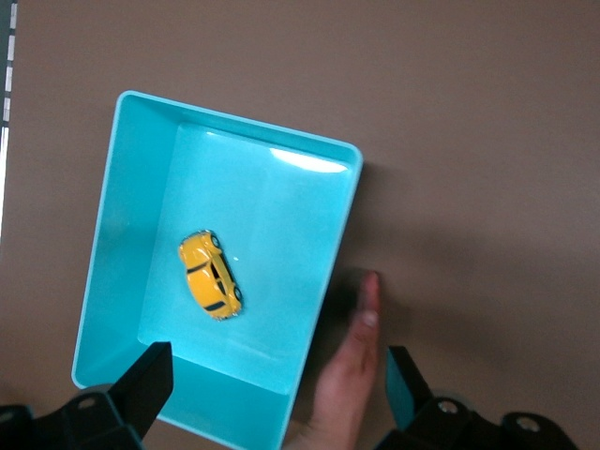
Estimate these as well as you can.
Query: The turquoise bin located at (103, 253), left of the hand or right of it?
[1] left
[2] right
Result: [1]
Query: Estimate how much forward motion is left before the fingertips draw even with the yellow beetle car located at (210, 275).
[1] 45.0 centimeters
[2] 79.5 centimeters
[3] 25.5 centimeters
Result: [3]
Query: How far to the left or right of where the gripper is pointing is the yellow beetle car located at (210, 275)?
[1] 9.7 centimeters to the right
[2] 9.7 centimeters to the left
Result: [2]
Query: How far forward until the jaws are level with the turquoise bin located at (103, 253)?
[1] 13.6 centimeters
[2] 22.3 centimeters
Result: [2]
